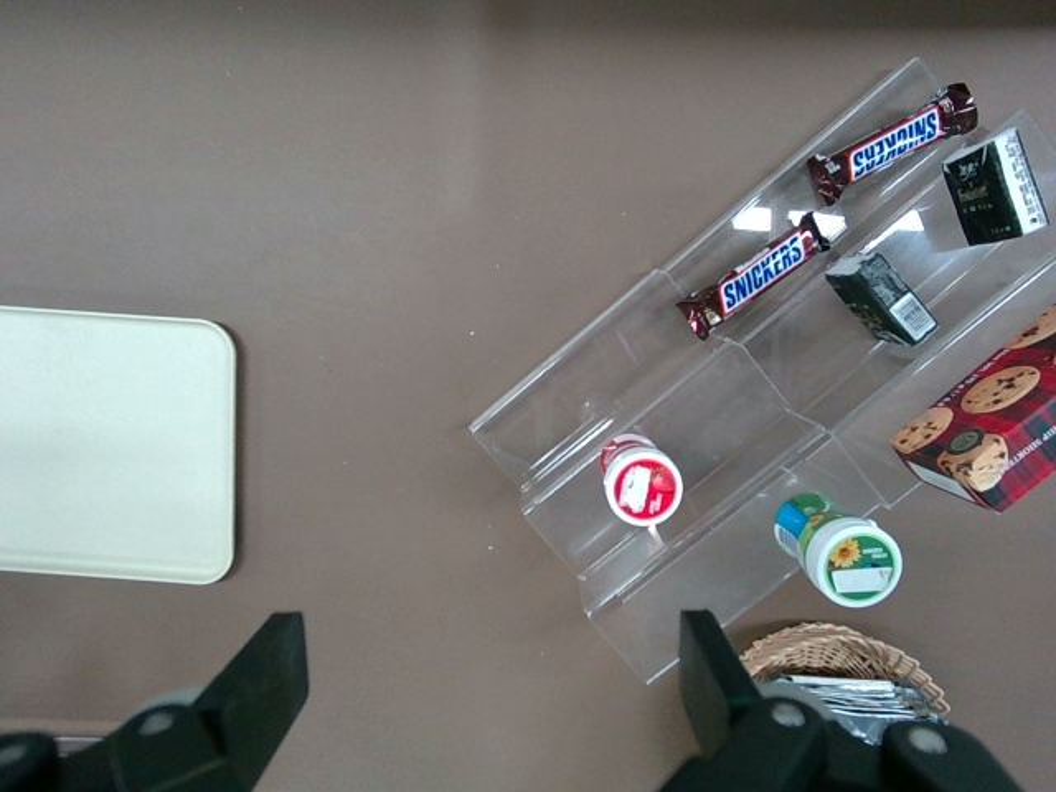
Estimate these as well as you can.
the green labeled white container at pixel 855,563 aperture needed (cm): 4.7
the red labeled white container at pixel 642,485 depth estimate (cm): 40.8
